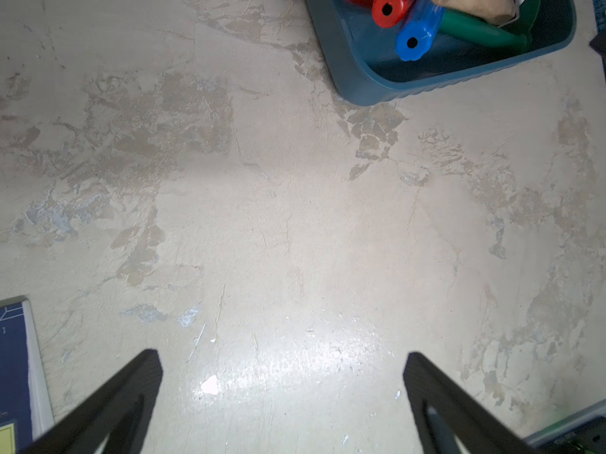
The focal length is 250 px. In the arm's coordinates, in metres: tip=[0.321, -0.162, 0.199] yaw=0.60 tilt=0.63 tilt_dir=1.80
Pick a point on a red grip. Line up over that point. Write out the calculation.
Red grip: at (394, 14)
Where the gripper would land: (242, 292)
Offset right in the picture ≈ 0.099 m
Offset up in the picture ≈ 0.206 m
Picture right, in the arm's axes = (cos(yaw), sin(yaw)) = (cos(0.60), sin(0.60)) = (0.825, 0.565)
Picture up, in the arm's axes = (-sin(yaw), cos(yaw)) = (-0.565, 0.825)
Move = offset right · picture right + offset up · picture up = 0.099 · (0.825, 0.565) + 0.206 · (-0.565, 0.825) = (-0.035, 0.226) m
Target = tip + move = (0.321, -0.162) + (-0.035, 0.226) = (0.286, 0.064) m
Distance to move = √((-0.035)² + 0.226²) = 0.229 m
Lined up already (within 0.02 m)? 0.229 ≥ 0.02, so no
